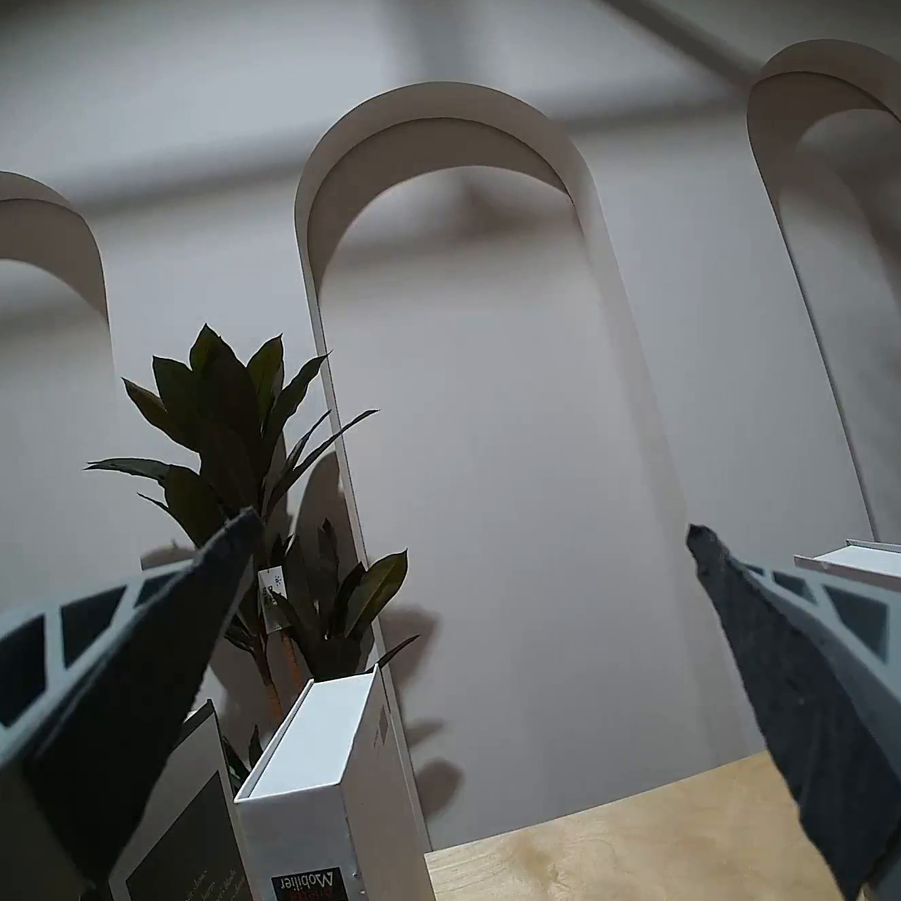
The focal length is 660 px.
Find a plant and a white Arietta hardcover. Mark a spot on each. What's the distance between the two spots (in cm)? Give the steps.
Plant: pixel (219, 405), depth ≈ 124.0 cm
White Arietta hardcover: pixel (327, 822), depth ≈ 21.9 cm
Offset in the image plane ≈ 45.9 cm
Depth offset = 124.0 - 21.9 = 102.1 cm
Straight-line distance = sqrt(offset in the image plane^2 + depth offset^2) = sqrt(45.9^2 + 102.1^2) = 111.9 cm
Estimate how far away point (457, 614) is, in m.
1.692
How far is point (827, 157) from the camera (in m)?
2.068
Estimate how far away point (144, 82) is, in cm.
168.4
